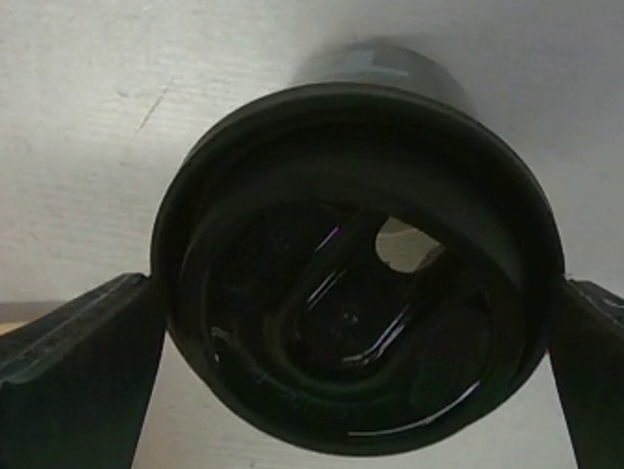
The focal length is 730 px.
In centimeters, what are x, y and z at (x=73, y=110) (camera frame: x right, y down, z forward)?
(-8.2, -4.3, 25.1)

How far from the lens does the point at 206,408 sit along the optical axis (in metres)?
0.31

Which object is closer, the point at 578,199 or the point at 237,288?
the point at 237,288

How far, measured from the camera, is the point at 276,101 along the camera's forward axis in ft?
0.47

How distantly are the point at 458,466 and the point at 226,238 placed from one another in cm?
20.5

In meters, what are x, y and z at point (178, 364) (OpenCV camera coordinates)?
(-0.053, 0.051, 0.301)

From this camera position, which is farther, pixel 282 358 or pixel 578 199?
pixel 578 199

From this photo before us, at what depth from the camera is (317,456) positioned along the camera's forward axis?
0.32 meters

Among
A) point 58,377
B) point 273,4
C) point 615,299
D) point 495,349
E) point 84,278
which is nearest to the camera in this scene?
point 58,377

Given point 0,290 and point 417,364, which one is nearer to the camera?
point 417,364

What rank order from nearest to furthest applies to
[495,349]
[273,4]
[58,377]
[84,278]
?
[58,377] < [495,349] < [273,4] < [84,278]

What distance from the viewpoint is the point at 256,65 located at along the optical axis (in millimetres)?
235

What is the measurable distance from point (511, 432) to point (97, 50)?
0.21m

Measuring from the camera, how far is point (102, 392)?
0.397 feet

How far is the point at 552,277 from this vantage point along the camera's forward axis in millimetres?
147

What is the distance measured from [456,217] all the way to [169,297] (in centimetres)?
6.3

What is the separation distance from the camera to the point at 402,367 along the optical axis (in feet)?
0.51

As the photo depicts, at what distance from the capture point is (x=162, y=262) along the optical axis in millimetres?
156

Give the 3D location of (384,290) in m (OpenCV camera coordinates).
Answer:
(0.015, 0.011, 0.147)

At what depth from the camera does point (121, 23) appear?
0.767ft

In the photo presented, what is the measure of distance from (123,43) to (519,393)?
19.5cm

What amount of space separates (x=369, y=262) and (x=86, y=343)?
2.22 inches

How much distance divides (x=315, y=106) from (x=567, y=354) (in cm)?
6.7
